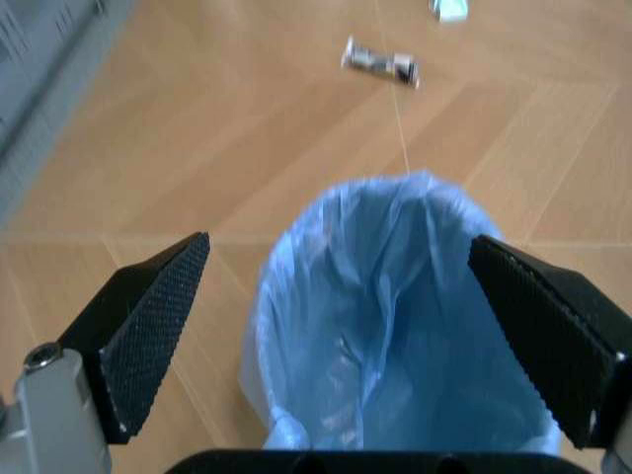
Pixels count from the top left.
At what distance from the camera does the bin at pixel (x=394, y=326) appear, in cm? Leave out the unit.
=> 42
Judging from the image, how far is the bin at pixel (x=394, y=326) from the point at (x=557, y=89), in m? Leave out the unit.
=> 0.75
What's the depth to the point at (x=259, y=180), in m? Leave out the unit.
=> 0.66
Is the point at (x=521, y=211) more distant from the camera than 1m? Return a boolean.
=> false
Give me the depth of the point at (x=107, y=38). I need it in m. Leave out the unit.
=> 0.94
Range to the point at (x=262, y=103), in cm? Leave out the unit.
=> 79
